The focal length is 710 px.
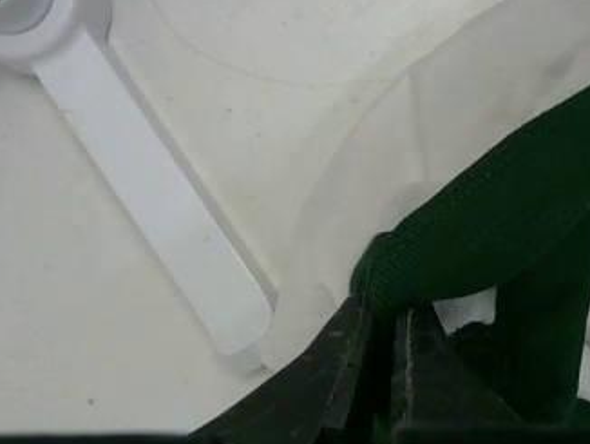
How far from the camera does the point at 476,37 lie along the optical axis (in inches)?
9.46

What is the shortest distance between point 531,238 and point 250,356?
0.639ft

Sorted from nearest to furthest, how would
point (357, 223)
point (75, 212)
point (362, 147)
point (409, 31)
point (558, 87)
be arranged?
point (558, 87)
point (357, 223)
point (362, 147)
point (409, 31)
point (75, 212)

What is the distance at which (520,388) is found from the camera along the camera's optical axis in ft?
0.575

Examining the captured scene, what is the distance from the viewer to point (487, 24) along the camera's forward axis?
24.0 centimetres

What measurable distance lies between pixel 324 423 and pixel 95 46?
270 millimetres

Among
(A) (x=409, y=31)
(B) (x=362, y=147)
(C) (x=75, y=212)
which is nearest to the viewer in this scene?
(B) (x=362, y=147)

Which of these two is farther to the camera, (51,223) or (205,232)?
(51,223)

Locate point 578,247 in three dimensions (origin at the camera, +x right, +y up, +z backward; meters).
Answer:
(0.069, -0.006, -0.164)

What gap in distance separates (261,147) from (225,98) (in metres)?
0.028

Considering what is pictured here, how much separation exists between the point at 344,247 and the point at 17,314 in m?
0.194

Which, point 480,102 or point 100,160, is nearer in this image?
point 480,102

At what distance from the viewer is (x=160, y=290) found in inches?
13.12

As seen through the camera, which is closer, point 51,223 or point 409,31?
point 409,31

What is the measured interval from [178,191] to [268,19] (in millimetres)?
86

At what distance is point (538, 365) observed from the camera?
0.569 feet

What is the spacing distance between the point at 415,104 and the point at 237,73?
0.105m

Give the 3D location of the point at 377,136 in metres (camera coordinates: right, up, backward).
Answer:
(0.029, 0.030, -0.249)

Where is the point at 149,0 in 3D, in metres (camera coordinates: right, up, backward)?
(-0.064, 0.100, -0.335)

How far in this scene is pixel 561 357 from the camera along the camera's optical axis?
17.2cm

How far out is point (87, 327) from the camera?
342 mm

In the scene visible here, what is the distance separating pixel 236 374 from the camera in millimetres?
325

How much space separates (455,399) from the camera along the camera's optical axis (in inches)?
3.43
